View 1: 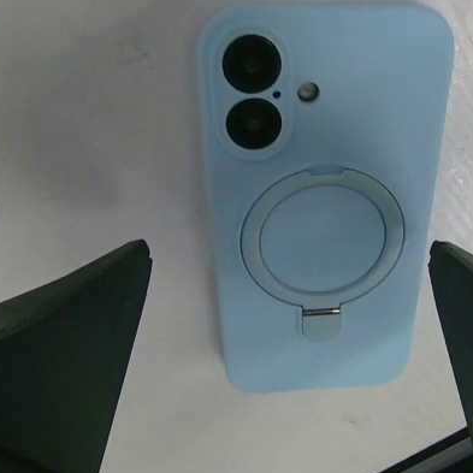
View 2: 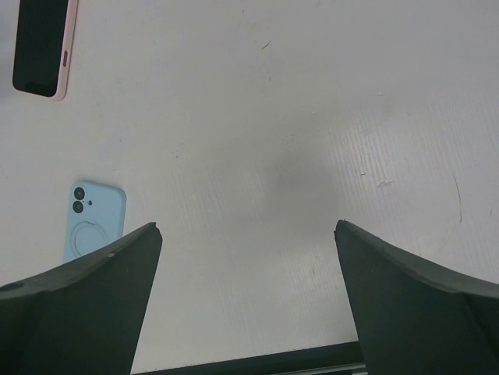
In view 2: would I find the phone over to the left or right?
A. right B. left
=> B. left
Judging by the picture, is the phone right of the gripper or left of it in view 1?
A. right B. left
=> A. right
